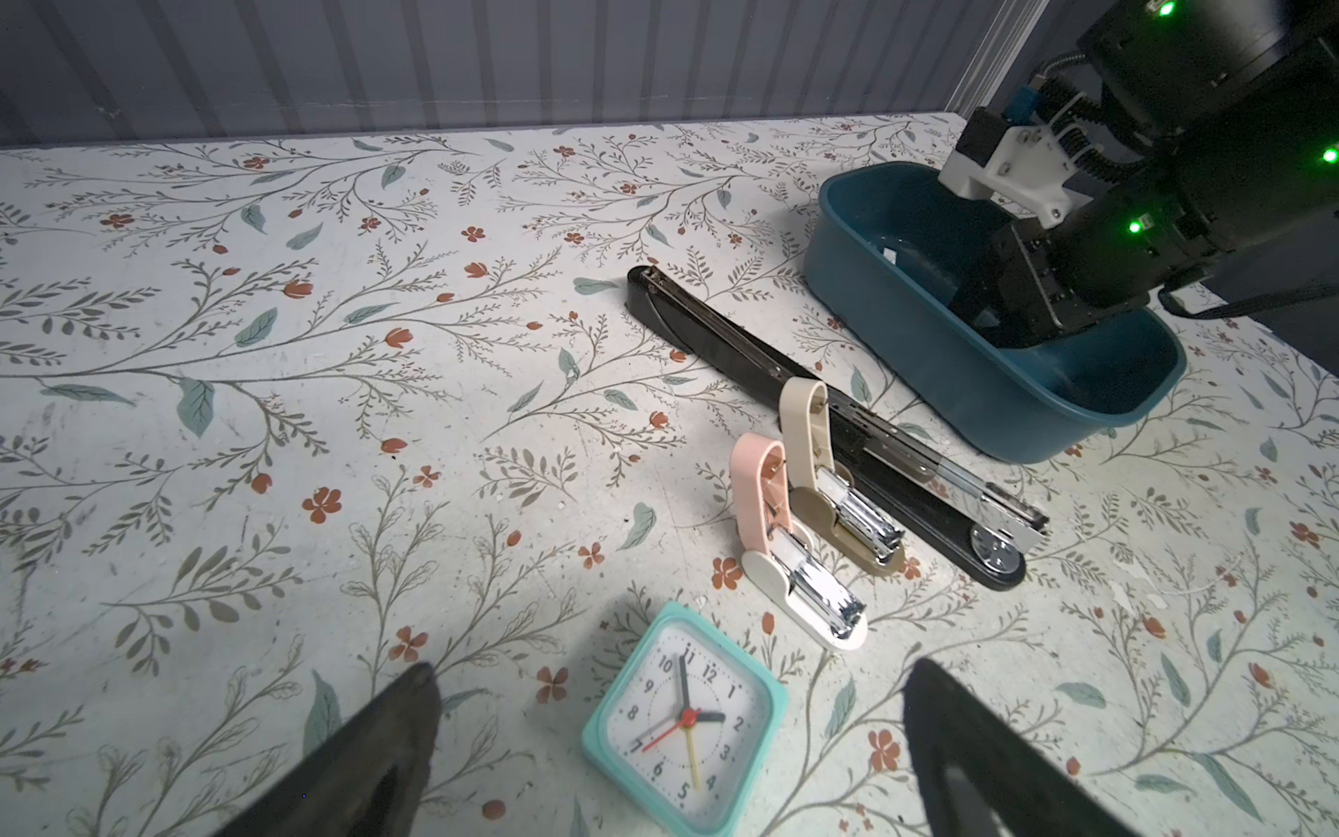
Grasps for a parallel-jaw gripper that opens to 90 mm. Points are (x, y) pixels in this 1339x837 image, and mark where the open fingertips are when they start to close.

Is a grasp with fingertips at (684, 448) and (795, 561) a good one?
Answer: Yes

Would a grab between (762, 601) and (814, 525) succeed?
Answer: Yes

